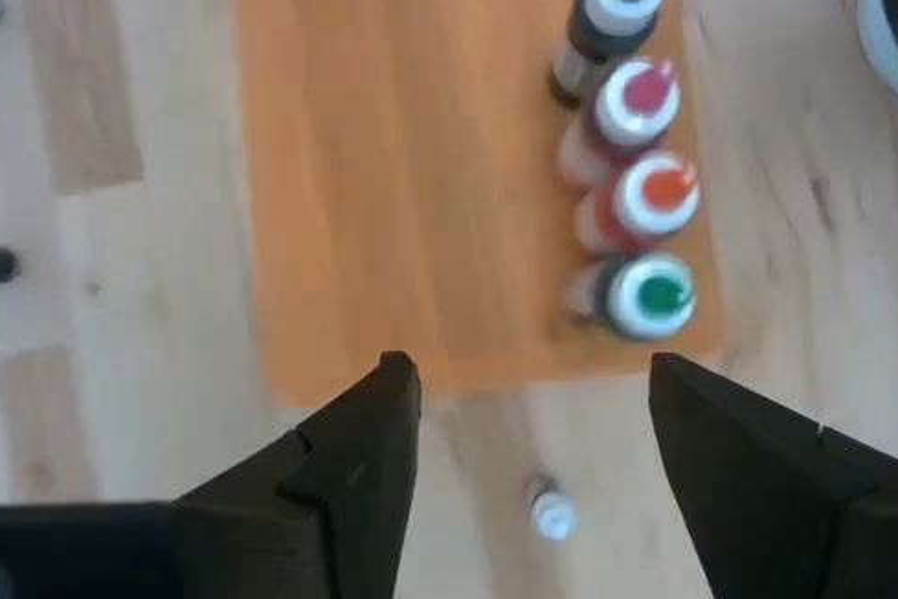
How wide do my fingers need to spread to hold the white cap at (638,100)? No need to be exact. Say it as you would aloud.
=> Three centimetres
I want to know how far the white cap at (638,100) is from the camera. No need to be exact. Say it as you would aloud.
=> Twenty centimetres
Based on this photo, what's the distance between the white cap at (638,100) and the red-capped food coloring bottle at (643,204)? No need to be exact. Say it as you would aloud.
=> Four centimetres
